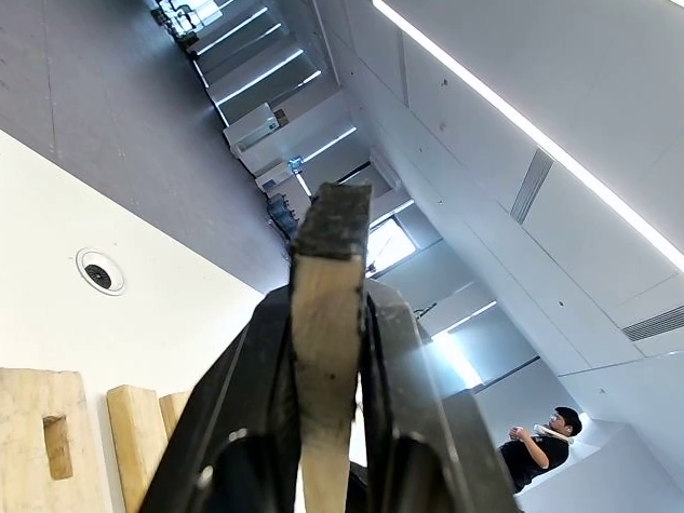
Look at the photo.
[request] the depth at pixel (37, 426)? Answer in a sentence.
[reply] Pixel (37, 426) sits 183 mm from the camera.
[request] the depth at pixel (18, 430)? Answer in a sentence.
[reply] Pixel (18, 430) sits 173 mm from the camera.
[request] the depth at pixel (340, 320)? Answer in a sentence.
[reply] Pixel (340, 320) sits 62 mm from the camera.
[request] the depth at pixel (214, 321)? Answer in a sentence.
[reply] Pixel (214, 321) sits 505 mm from the camera.
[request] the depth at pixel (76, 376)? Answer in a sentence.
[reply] Pixel (76, 376) sits 224 mm from the camera.
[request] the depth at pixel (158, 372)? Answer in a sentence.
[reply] Pixel (158, 372) sits 337 mm from the camera.
